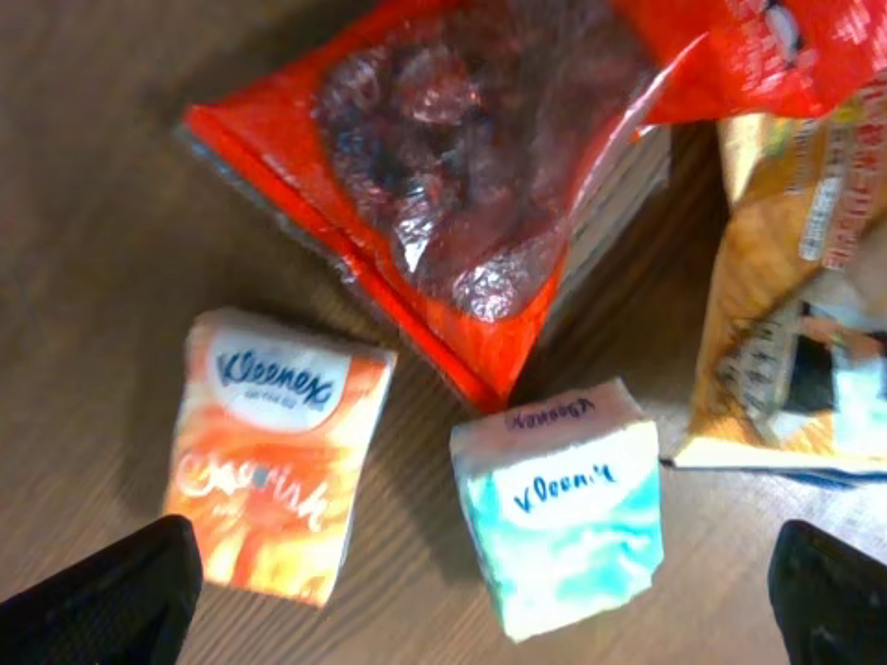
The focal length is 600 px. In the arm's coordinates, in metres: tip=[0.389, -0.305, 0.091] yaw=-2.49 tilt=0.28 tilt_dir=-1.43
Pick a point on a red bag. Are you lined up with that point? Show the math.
Red bag: pixel (424, 141)
Spot straight below the gripper: (441, 381)
Offset right in the picture ≈ -0.006 m
Offset up in the picture ≈ 0.070 m
Picture right, in the arm's axes = (cos(yaw), sin(yaw)) = (cos(-2.49), sin(-2.49)) = (-0.795, -0.606)
Picture up, in the arm's axes = (-sin(yaw), cos(yaw)) = (0.606, -0.795)
Move = offset right · picture right + offset up · picture up = -0.006 · (-0.795, -0.606) + 0.070 · (0.606, -0.795) = (0.047, -0.052) m
New position = tip + move = (0.389, -0.305) + (0.047, -0.052) = (0.436, -0.357) m
Distance to move = √(0.047² + (-0.052)²) = 0.070 m
Lined up (within 0.02 m)? 0.070 ≥ 0.02, so no
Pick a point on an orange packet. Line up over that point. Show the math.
Orange packet: pixel (285, 386)
Spot straight below the gripper: (441, 381)
Offset right in the picture ≈ -0.043 m
Offset up in the picture ≈ 0.009 m
Picture right, in the arm's axes = (cos(yaw), sin(yaw)) = (cos(-2.49), sin(-2.49)) = (-0.795, -0.606)
Picture up, in the arm's axes = (-sin(yaw), cos(yaw)) = (0.606, -0.795)
Move = offset right · picture right + offset up · picture up = -0.043 · (-0.795, -0.606) + 0.009 · (0.606, -0.795) = (0.040, 0.019) m
New position = tip + move = (0.389, -0.305) + (0.040, 0.019) = (0.429, -0.286) m
Distance to move = √(0.040² + 0.019²) = 0.044 m
Already lined up (within 0.02 m)? 0.044 ≥ 0.02, so no
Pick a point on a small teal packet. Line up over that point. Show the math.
Small teal packet: pixel (555, 459)
Spot straight below the gripper: (441, 381)
Offset right in the picture ≈ 0.027 m
Offset up in the picture ≈ -0.011 m
Picture right, in the arm's axes = (cos(yaw), sin(yaw)) = (cos(-2.49), sin(-2.49)) = (-0.795, -0.606)
Picture up, in the arm's axes = (-sin(yaw), cos(yaw)) = (0.606, -0.795)
Move = offset right · picture right + offset up · picture up = 0.027 · (-0.795, -0.606) + (-0.011) · (0.606, -0.795) = (-0.028, -0.008) m
New position = tip + move = (0.389, -0.305) + (-0.028, -0.008) = (0.361, -0.313) m
Distance to move = √((-0.028)² + (-0.008)²) = 0.029 m
Already lined up (within 0.02 m)? 0.029 ≥ 0.02, so no
